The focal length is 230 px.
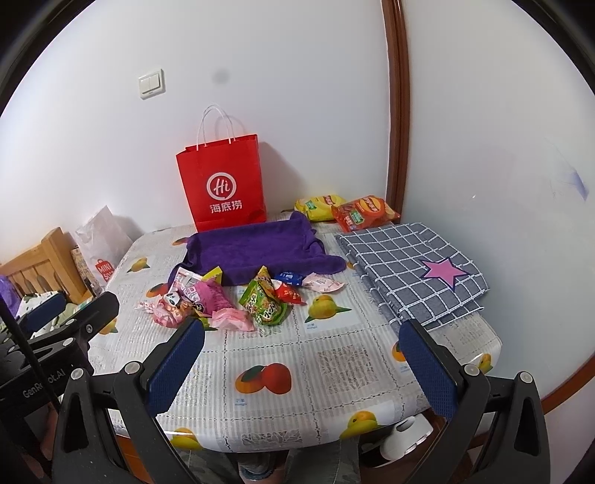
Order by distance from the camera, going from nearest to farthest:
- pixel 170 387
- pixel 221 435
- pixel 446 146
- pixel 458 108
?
pixel 170 387 → pixel 221 435 → pixel 458 108 → pixel 446 146

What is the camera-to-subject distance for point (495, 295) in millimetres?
397

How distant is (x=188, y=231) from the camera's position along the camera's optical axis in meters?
0.717

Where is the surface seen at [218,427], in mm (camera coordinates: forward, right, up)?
(227, -112, -234)

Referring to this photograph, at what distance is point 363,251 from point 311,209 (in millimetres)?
247

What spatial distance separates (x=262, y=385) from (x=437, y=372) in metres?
0.285

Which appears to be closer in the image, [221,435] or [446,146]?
[221,435]

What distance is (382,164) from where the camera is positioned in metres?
0.768

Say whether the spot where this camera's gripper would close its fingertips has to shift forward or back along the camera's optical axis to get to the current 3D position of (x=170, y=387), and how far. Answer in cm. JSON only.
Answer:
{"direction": "back", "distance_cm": 6.2}

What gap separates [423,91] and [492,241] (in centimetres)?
49.1

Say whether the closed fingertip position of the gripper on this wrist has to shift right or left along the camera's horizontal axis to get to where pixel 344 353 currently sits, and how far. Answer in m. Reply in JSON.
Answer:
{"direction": "right", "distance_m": 0.065}

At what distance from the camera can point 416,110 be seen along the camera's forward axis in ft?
1.869

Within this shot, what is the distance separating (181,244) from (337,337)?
550mm

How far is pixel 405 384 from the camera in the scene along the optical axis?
26.8 centimetres

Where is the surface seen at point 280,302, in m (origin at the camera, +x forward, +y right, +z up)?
(0.411, -0.038, -0.090)

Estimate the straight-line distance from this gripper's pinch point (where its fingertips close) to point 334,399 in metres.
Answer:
0.216

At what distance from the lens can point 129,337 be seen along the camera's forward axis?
34.5 centimetres

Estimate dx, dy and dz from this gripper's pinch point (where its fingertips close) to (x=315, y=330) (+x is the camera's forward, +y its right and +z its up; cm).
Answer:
(23.7, 2.3, -9.3)

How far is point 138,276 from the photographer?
0.517 meters

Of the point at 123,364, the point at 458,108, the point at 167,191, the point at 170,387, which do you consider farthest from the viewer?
the point at 167,191

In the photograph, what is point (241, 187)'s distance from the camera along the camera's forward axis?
61.2cm

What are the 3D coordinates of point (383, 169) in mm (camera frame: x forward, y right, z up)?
(782, 307, 316)

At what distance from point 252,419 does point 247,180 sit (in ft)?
1.855

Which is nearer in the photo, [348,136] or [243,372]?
[243,372]

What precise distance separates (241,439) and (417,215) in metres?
0.798

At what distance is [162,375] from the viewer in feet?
0.211

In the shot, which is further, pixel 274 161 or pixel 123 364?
pixel 274 161
